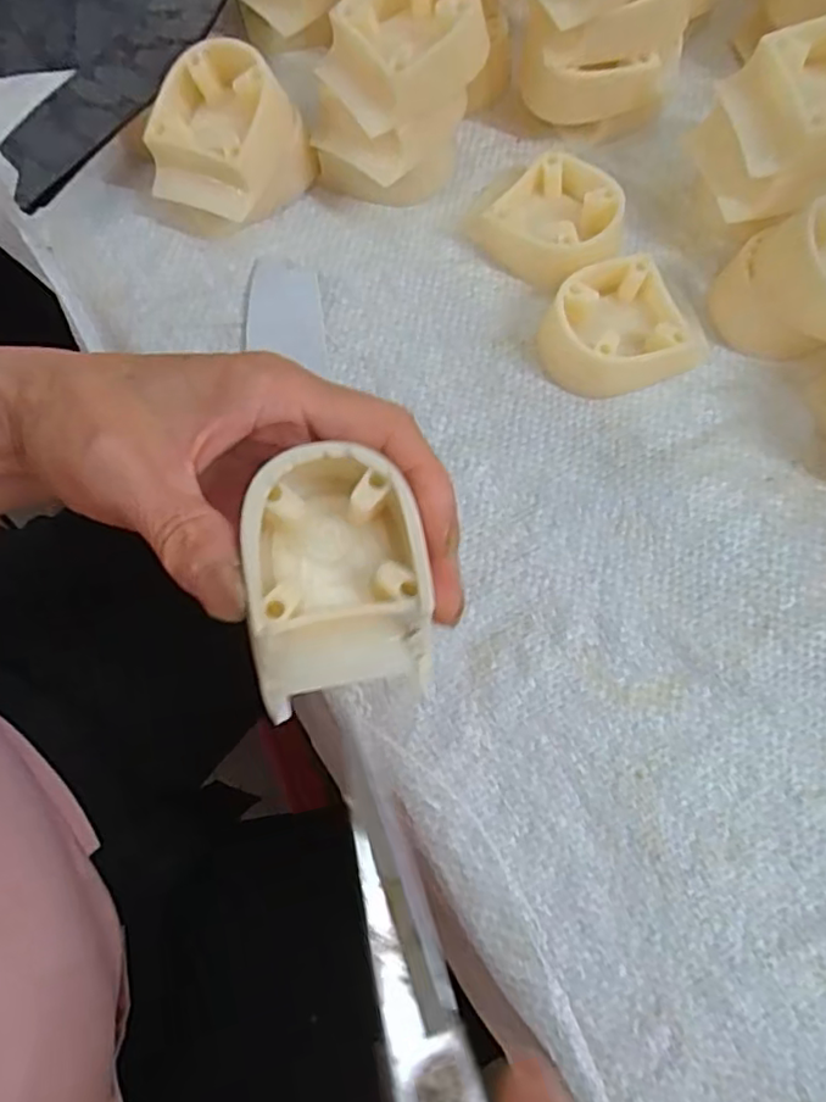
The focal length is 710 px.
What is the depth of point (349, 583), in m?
0.176
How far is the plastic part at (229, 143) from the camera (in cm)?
29.0
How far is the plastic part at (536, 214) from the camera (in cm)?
29.4
